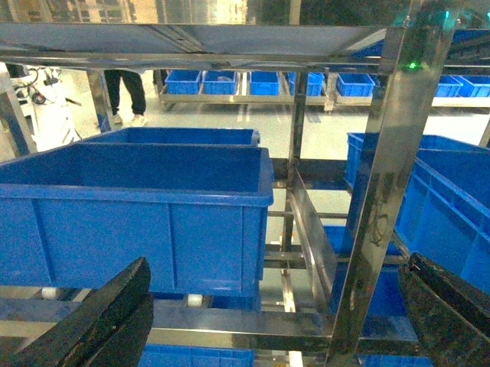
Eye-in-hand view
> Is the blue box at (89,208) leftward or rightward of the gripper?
Left.
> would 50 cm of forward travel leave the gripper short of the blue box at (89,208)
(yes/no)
No.
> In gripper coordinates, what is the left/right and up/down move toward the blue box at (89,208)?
23.1 cm left; 16.5 cm down.
